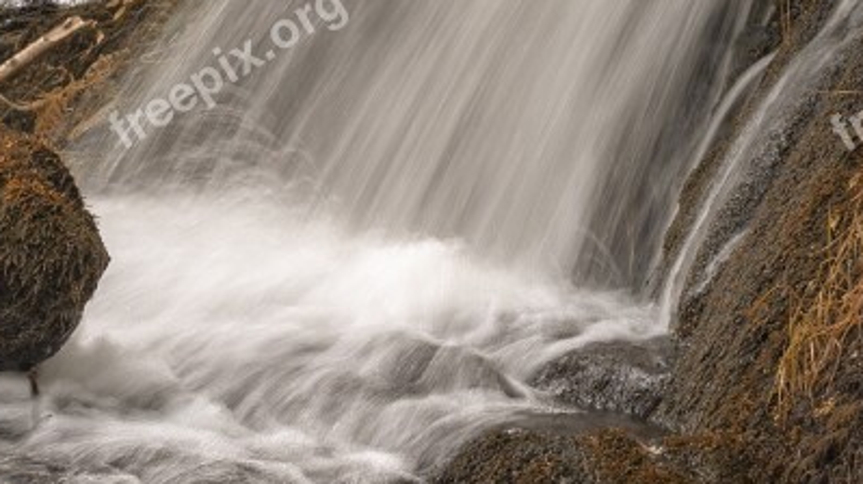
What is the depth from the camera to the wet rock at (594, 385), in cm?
489.5
